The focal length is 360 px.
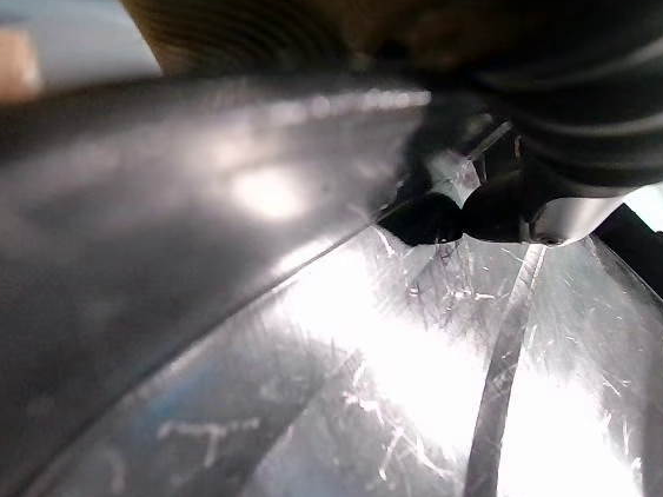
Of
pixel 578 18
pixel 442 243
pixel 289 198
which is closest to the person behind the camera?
pixel 578 18

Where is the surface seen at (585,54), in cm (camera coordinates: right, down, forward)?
(2.6, -2.0, 3.7)

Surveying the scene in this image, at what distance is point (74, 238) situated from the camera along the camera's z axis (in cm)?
3.9

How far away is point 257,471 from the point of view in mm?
61

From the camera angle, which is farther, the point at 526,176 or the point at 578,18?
the point at 526,176

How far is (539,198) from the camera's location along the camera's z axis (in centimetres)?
6.5

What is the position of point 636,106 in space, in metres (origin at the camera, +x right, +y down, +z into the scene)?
(0.033, -0.015, 0.038)

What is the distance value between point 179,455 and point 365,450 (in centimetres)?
3.8

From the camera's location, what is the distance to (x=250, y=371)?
2.56 inches

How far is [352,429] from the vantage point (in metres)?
0.07

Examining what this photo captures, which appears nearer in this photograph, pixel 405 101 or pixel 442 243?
pixel 405 101

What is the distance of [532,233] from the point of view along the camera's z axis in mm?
74

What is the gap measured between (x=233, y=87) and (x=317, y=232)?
0.03 metres

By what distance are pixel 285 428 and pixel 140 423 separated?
26 mm

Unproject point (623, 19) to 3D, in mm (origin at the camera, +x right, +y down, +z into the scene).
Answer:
(27, -21, 33)

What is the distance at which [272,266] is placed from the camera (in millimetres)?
61

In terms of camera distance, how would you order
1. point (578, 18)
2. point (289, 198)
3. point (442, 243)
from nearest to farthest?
point (578, 18) < point (289, 198) < point (442, 243)

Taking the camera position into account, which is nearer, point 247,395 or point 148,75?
point 148,75

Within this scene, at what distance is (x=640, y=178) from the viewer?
4.7 cm

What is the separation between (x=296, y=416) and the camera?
69mm

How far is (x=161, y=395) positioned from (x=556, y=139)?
0.223 feet
